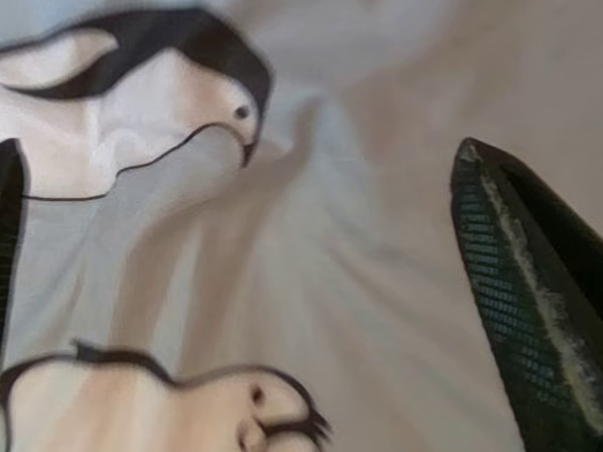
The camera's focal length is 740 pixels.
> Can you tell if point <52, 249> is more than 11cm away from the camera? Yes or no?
Yes.
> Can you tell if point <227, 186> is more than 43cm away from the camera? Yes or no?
No.
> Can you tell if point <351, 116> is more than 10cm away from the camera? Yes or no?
Yes.
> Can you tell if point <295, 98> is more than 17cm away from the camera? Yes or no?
Yes.
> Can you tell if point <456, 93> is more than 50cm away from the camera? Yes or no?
No.
